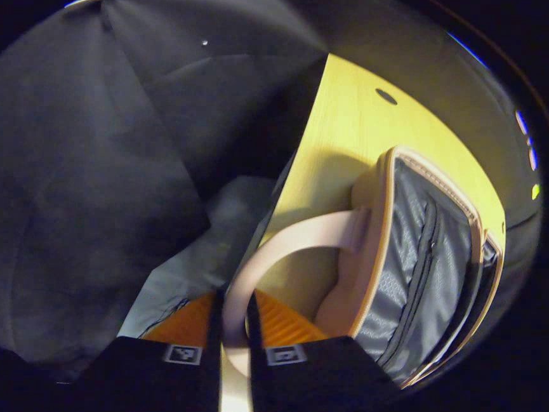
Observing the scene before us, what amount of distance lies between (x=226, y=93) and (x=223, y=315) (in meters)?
0.43

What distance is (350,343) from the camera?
65 mm

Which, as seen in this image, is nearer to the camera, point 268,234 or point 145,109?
point 268,234

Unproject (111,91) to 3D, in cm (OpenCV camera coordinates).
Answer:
(-21.7, -18.8, 17.2)

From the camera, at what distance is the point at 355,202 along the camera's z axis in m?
0.19

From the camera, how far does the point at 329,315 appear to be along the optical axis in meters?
0.13

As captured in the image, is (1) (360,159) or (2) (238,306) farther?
(1) (360,159)

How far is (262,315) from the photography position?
10.3cm

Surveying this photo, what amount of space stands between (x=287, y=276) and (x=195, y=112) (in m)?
0.36

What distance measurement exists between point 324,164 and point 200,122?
0.28 meters

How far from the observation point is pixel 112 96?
18.0 centimetres

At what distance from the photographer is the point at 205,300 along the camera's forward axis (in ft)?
0.38

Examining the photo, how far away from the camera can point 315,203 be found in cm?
19.4

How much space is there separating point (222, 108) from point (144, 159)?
204 mm

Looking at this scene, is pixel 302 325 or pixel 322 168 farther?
pixel 322 168

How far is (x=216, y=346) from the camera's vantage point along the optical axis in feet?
0.23

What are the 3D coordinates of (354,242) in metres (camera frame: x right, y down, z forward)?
(0.059, 0.030, 0.141)
